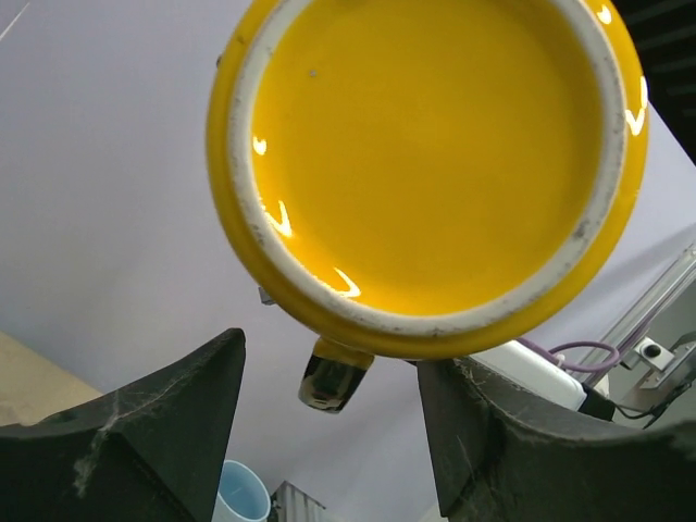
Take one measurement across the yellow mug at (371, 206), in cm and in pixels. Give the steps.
True span: about 7.5 cm
Endpoints: (216, 206), (632, 206)
Span in pixels = 632 - 216 = 416 px
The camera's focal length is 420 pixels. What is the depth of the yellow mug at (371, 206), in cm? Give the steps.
Distance from the camera = focal length * true span / span in pixels = 420 * 7.5 / 416 = 7.6 cm
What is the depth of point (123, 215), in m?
0.621
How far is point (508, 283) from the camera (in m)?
0.078
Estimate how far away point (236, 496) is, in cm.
54.8
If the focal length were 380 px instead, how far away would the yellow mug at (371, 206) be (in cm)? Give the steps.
Distance from the camera = focal length * true span / span in pixels = 380 * 7.5 / 416 = 6.9 cm
